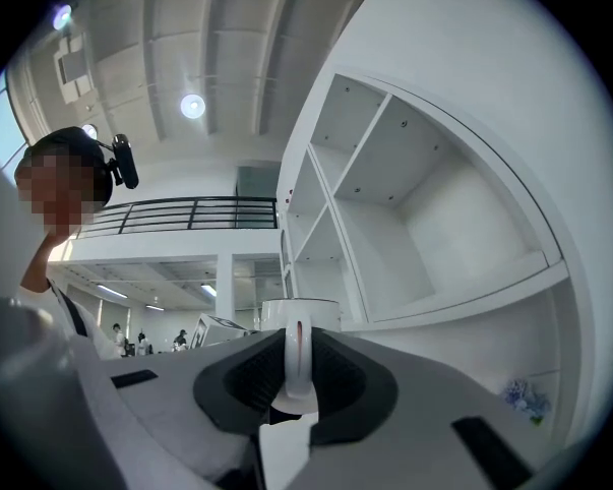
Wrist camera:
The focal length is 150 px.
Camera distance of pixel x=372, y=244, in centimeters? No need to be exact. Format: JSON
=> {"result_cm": 34}
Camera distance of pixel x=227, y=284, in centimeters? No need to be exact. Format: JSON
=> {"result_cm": 195}
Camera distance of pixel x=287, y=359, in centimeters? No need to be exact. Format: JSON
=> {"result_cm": 9}
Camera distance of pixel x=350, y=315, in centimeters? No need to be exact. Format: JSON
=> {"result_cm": 68}
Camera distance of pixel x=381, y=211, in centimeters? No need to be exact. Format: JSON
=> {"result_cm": 42}
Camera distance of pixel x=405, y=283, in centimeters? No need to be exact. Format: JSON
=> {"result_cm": 32}
